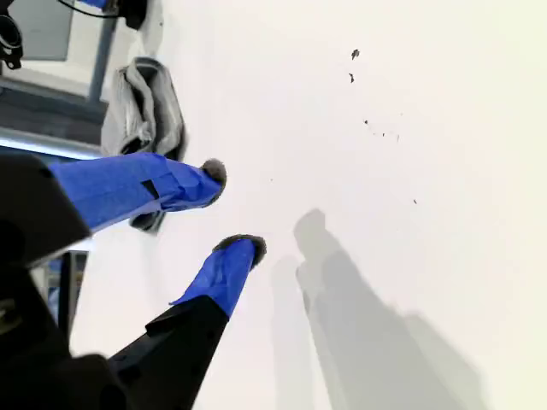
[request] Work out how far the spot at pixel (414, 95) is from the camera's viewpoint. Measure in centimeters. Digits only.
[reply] 11.8
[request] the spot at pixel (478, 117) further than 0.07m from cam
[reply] yes
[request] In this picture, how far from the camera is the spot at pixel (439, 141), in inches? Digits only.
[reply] 4.3
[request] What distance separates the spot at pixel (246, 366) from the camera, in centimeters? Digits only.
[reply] 18.1
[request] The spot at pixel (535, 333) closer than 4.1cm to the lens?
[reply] no
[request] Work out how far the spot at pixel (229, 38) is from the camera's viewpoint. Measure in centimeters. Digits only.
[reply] 25.7
